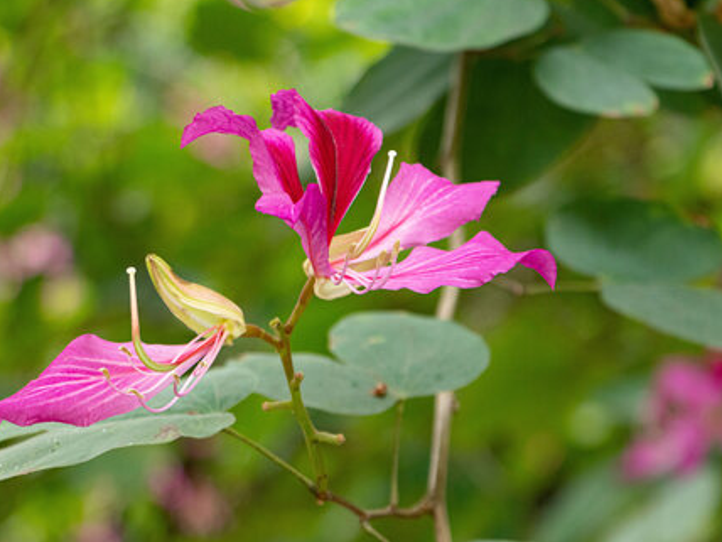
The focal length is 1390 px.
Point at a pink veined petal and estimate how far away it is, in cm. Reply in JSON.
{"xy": [90, 385], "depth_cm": 35.8}
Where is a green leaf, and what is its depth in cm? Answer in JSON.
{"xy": [80, 444], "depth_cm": 36.3}
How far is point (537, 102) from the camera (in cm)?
57.2
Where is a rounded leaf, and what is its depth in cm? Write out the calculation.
Pixel: (410, 352)
Edges: (329, 336), (486, 365)
Size in the image = sqrt((486 - 329)**2 + (365 - 336)**2) = 160 px
True size ~ 5.1 cm
Distance = focal length * true size / size in the image = 1390 * 5.1 / 160 = 44.3 cm
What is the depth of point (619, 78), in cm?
51.3
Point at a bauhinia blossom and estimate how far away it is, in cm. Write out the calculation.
Pixel: (392, 218)
Edges: (196, 117), (554, 282)
Size in the image = sqrt((554 - 196)**2 + (282 - 117)**2) = 394 px
True size ~ 10.6 cm
Distance = focal length * true size / size in the image = 1390 * 10.6 / 394 = 37.4 cm
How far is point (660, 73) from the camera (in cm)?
51.4
